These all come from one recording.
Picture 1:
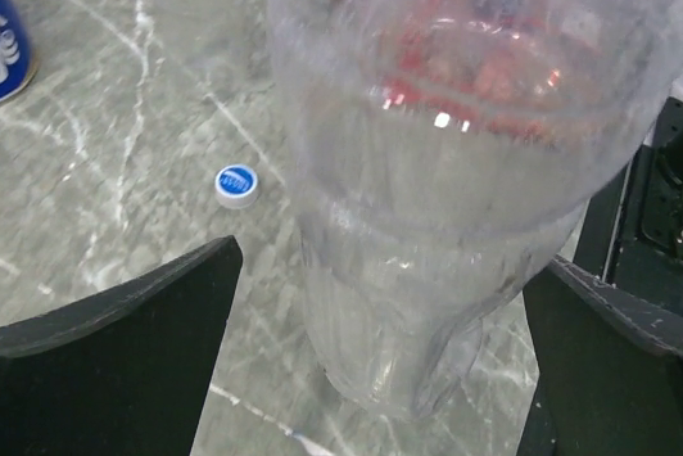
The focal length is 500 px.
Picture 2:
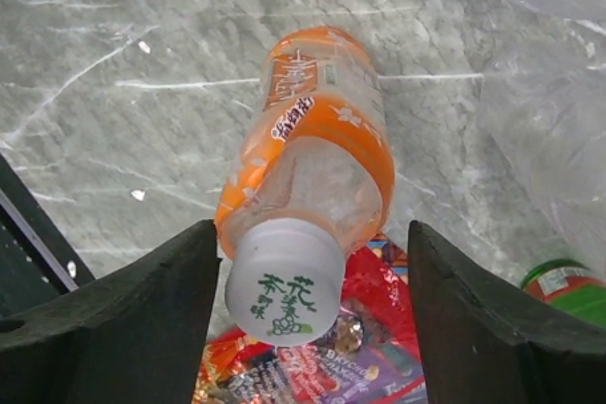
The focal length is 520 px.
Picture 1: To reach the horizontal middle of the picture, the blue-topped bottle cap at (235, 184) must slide right.
